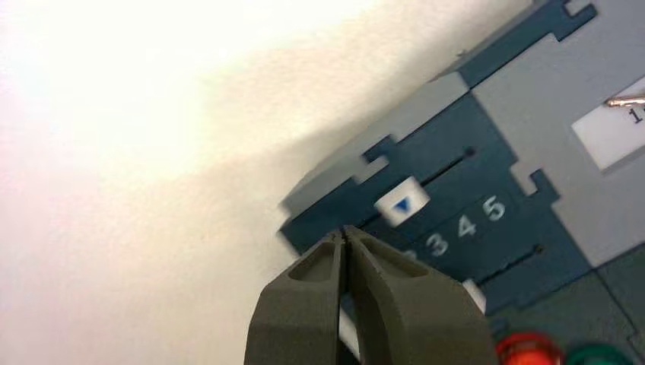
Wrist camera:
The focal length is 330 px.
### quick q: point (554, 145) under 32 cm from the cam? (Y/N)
Y

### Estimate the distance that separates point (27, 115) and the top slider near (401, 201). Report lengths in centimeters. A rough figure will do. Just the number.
30

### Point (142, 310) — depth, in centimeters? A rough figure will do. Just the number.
29

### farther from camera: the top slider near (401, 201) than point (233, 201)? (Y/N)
N

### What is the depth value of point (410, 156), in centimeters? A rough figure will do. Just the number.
15

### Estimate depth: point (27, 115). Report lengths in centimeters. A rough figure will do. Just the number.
26

